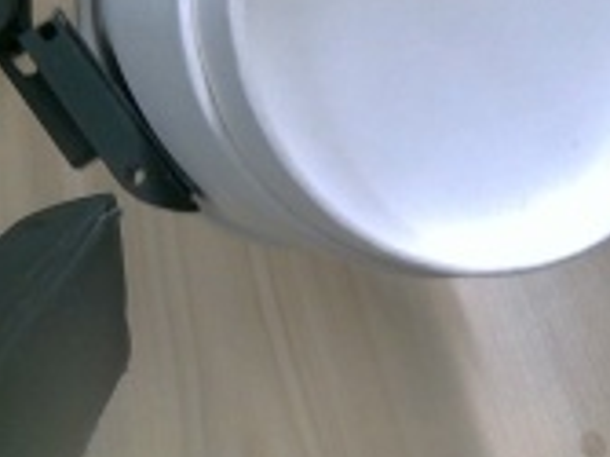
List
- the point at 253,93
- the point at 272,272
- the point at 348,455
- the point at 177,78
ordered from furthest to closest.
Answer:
the point at 272,272 > the point at 348,455 > the point at 177,78 > the point at 253,93

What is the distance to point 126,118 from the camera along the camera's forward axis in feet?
0.360

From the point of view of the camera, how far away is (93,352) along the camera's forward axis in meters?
0.105

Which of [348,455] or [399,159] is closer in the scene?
[399,159]

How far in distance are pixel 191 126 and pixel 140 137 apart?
0.015 metres

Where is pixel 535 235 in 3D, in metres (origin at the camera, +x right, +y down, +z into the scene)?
(0.022, 0.001, 0.074)

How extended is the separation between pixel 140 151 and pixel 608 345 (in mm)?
138

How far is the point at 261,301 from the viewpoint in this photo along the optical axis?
0.718ft

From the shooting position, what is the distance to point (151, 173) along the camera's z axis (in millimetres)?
112

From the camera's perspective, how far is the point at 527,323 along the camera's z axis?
0.204 meters

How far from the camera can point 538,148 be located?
0.250 feet

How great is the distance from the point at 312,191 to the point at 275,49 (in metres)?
0.012

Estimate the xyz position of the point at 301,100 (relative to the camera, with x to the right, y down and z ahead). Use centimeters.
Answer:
(0.0, -1.1, 6.8)

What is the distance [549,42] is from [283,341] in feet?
0.486

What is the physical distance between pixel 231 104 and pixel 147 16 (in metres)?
0.031

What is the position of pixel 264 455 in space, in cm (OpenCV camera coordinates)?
(-0.9, 5.5, 19.8)

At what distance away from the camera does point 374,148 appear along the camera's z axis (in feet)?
0.236

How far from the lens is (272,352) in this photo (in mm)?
211

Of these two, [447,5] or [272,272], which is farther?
[272,272]

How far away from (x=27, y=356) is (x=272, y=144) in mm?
39

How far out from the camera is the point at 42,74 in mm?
113

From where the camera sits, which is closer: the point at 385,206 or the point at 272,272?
the point at 385,206

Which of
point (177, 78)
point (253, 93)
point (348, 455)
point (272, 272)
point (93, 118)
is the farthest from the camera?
point (272, 272)
